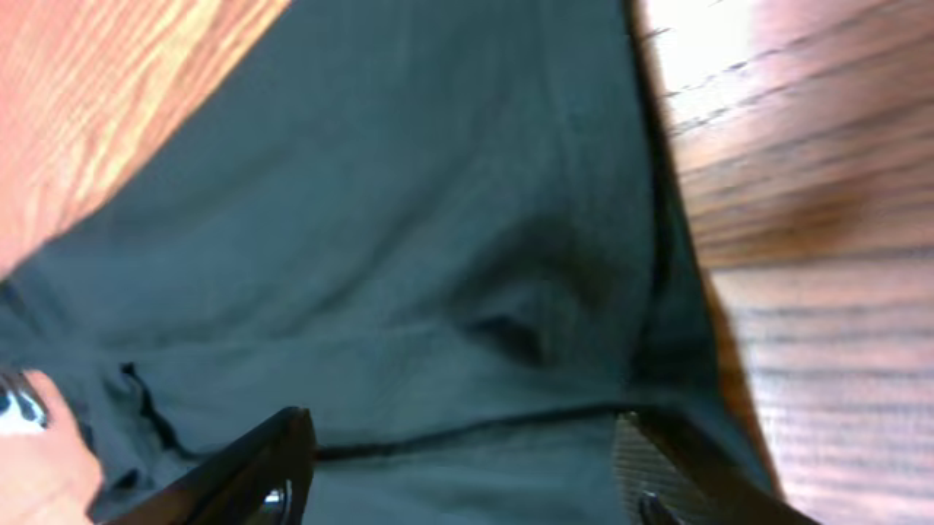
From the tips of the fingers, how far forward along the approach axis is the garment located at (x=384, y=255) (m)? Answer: 0.075 m.
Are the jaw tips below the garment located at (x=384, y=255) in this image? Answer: Yes.
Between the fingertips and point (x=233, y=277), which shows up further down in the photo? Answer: The fingertips.
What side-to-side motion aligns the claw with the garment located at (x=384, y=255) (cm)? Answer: Left: 2.7 cm.
